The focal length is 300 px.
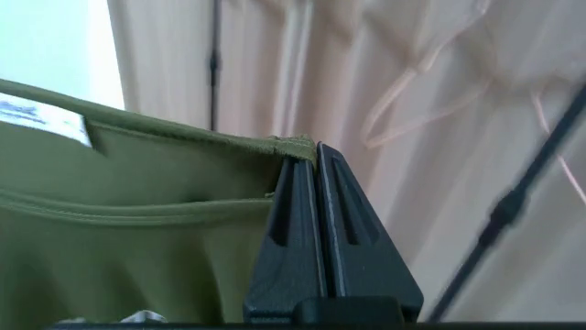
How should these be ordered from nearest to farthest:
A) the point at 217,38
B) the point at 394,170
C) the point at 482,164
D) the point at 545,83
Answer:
the point at 545,83 < the point at 482,164 < the point at 394,170 < the point at 217,38

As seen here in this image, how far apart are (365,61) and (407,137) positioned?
191 millimetres

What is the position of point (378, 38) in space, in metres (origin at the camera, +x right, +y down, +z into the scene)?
(0.179, -0.262, 0.609)

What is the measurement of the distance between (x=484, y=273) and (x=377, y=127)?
1.351 feet

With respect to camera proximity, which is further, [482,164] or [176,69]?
[176,69]

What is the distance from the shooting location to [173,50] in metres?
1.040

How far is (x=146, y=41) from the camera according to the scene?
1167mm

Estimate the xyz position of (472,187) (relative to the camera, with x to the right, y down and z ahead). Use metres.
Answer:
(0.379, 0.045, 0.619)

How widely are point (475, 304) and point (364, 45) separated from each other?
26.22 inches

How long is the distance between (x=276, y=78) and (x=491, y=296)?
0.755 meters

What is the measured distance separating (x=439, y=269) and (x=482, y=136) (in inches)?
14.36

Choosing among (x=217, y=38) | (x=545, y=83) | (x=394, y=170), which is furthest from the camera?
(x=217, y=38)

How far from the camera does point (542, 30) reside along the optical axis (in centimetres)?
45.7

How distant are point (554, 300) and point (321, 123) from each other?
62.3cm

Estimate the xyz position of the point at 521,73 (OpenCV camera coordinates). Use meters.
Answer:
(0.386, -0.154, 0.495)

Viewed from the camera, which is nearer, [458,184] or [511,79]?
[511,79]

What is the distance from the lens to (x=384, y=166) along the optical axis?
730 millimetres

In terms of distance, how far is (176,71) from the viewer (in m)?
1.086

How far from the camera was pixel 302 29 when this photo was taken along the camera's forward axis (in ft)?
2.414

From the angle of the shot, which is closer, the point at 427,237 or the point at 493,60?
the point at 493,60

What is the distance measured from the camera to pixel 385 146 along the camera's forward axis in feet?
2.284

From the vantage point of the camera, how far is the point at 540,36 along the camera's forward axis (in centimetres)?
46.1

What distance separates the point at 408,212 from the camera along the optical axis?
0.747 m
